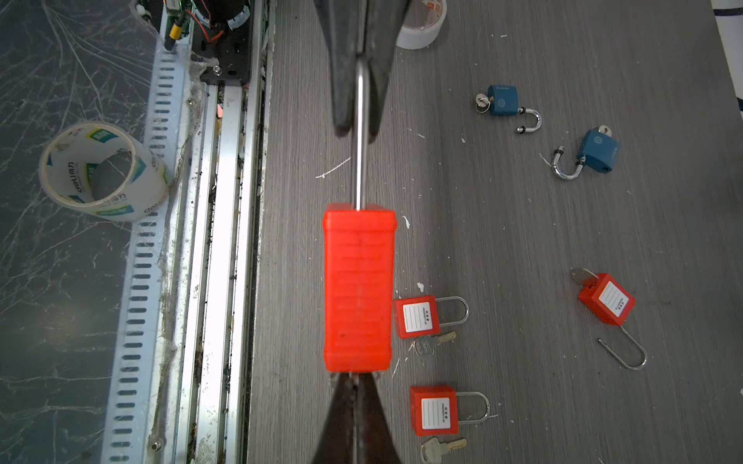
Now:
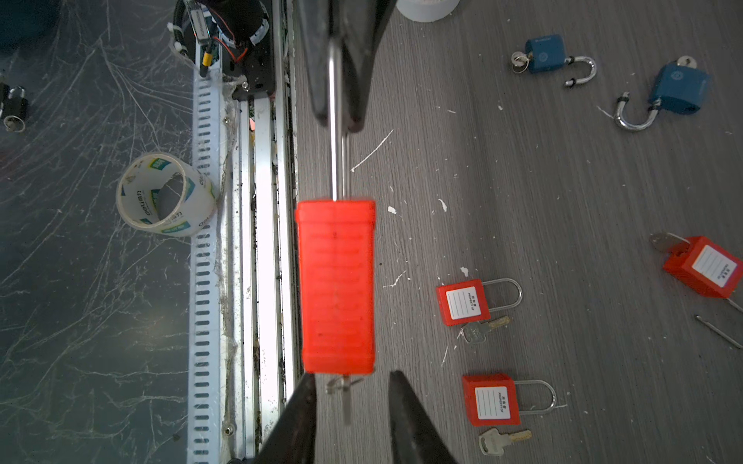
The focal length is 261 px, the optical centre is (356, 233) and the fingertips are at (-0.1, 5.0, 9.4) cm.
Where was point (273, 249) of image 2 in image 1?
[229, 247]
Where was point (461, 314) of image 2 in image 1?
[415, 327]
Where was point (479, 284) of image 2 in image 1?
[433, 300]
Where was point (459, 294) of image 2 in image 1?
[414, 308]
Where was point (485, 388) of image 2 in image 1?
[430, 398]
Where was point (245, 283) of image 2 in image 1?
[193, 281]
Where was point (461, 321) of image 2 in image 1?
[414, 334]
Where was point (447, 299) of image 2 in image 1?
[403, 312]
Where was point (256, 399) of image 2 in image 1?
[193, 409]
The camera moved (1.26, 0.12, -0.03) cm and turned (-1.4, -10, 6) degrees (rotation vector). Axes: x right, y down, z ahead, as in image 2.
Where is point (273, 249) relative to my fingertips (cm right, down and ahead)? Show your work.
Same point in image 1: (229, 247)
Lens distortion: small
Without the rotation = (229, 247) rotated by (1.4, 10, -6) degrees = (283, 250)
Parallax in x = 283 - 273 = 10 px
Pixels from centre = 283 - 356 = -73 px
Depth = (focal length * move right - pixels from centre * move ahead) / parallax = (261 * 1.26 - (-73) * (-0.03)) / 10 = (328.86 - 2.19) / 10 = 326.67 / 10 = 32.7 cm
Right of the camera: about -10.5 cm
Down from the camera: about 1.8 cm
Offset = (right, down, depth) - fingertips = (-10.5, 1.8, 32.7) - (-0.1, 5.0, 9.4) = (-10.4, -3.2, 23.3) cm
Would closing now pinch that exact spot? no
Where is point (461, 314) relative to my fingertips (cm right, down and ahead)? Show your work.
Same point in image 1: (415, 327)
Lens distortion: small, but non-square pixels can throw off triangulation
Depth by eye: about 26.8 cm
Right of the camera: about 10.9 cm
Down from the camera: about 7.8 cm
Offset = (right, down, depth) - fingertips = (10.9, 7.8, 26.8) - (-0.1, 5.0, 9.4) = (11.0, 2.8, 17.4) cm
Would closing now pinch that exact spot? no
